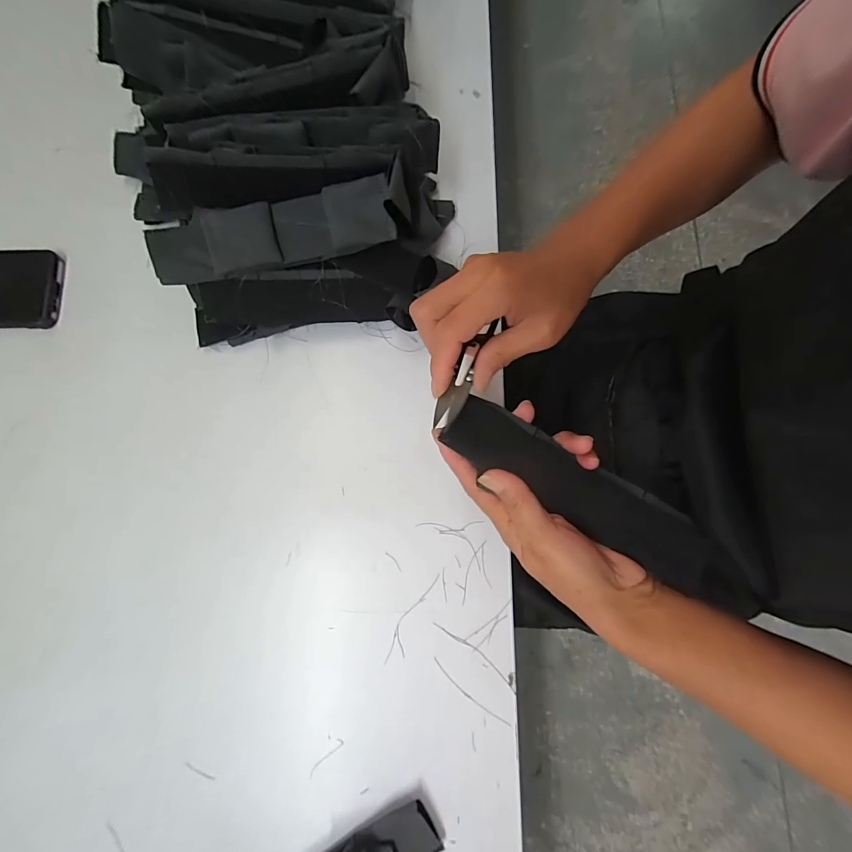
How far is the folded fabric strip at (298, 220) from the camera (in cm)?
31.5
